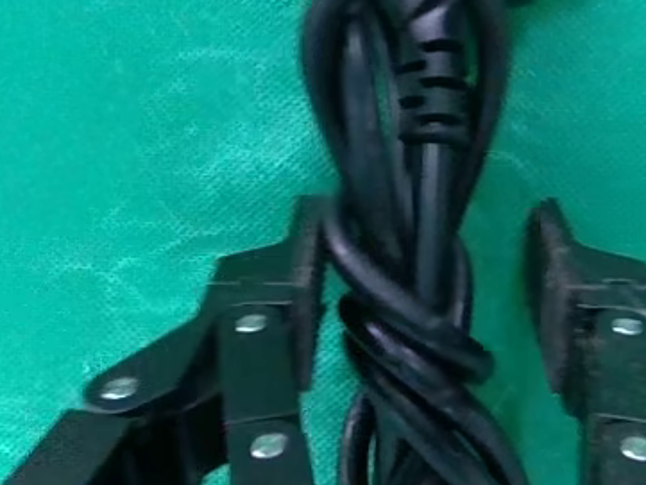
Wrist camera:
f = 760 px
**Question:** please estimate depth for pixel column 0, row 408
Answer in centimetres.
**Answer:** 20.0

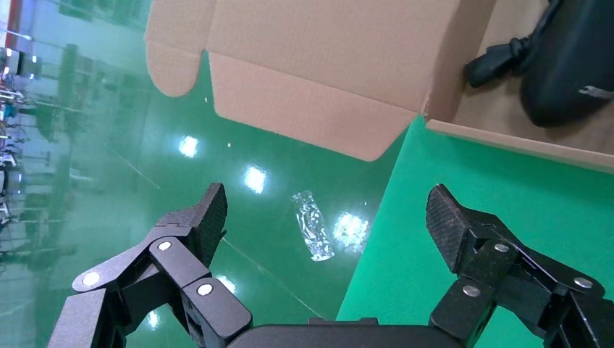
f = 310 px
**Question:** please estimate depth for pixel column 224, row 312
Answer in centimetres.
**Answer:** 7.9

